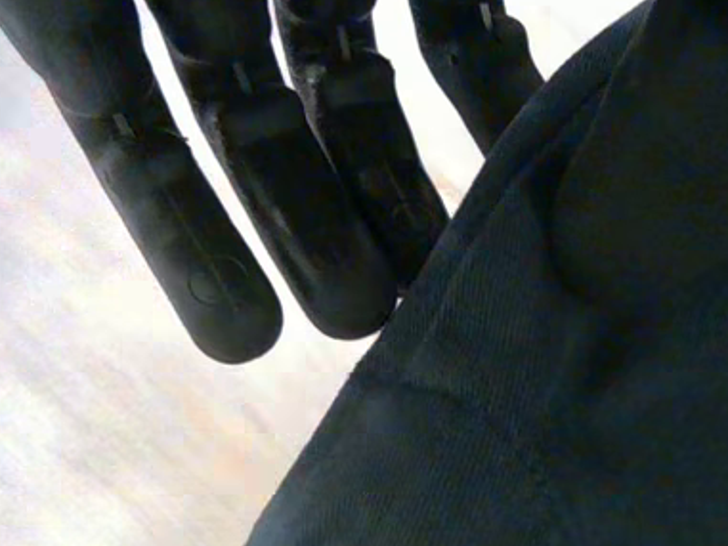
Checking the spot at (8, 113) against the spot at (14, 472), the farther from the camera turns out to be the spot at (8, 113).
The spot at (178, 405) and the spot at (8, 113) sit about 378 mm from each other.
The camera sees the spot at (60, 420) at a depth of 662 mm.
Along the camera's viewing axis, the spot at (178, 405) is 655 mm out.
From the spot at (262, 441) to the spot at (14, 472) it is 213 mm.
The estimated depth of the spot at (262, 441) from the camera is 635 mm.
